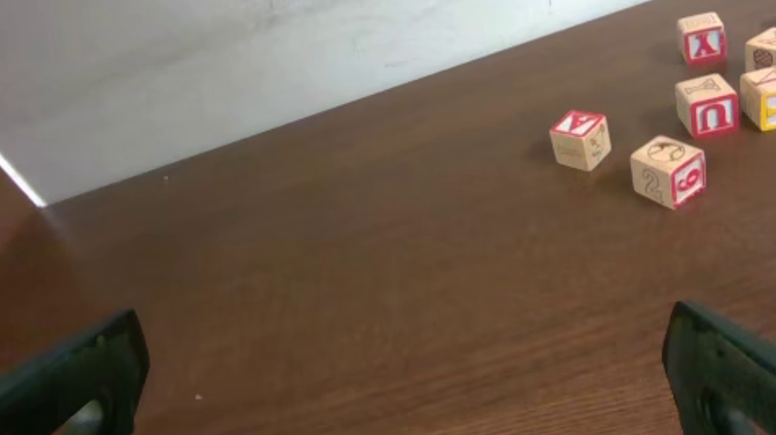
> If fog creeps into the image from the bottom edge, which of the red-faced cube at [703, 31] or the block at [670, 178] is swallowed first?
the block
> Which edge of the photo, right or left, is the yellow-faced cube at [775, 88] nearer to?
right
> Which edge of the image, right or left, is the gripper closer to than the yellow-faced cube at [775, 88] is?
left
